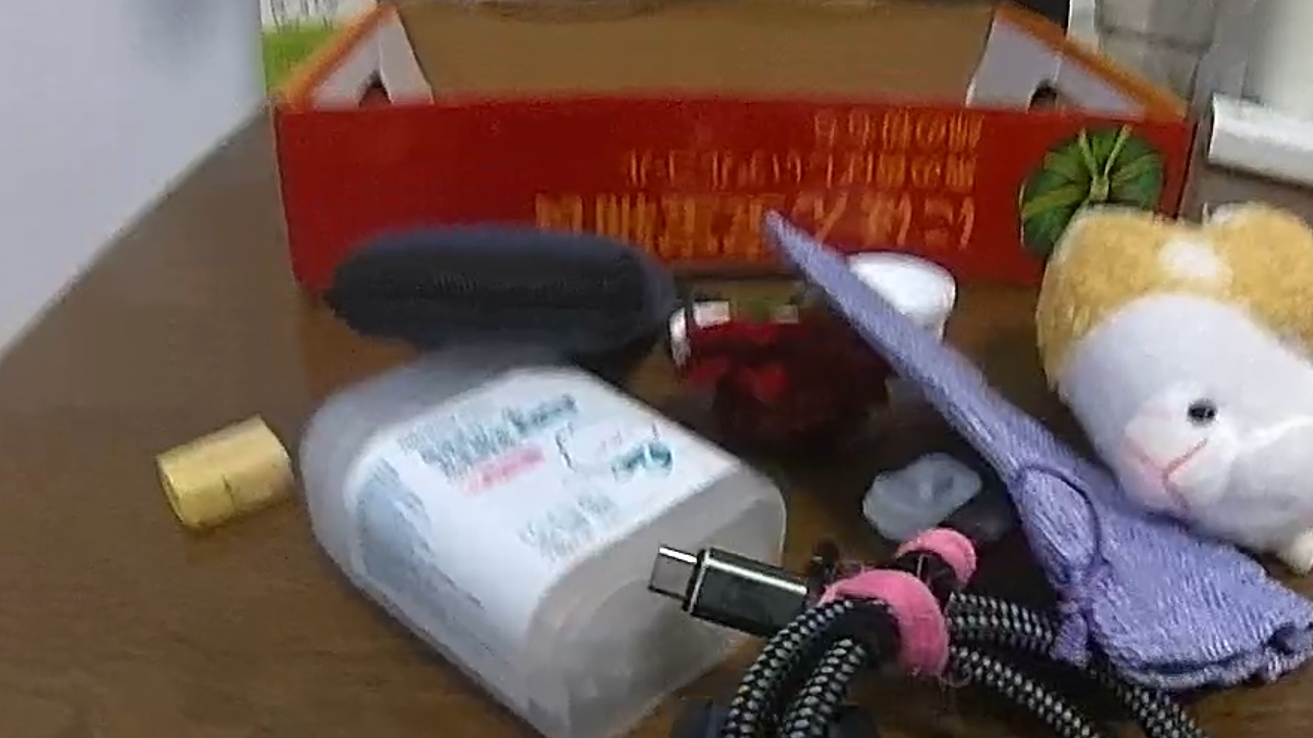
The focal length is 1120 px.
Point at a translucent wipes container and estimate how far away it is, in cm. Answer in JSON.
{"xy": [500, 501], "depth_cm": 20.0}
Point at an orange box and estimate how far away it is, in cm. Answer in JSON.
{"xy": [948, 131], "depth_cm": 37.0}
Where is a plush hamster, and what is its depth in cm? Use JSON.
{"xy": [1188, 348], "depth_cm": 26.4}
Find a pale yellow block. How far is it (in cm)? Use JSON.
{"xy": [234, 468], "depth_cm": 26.0}
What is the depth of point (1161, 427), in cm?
25.0
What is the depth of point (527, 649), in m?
0.185
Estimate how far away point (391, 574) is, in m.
0.209
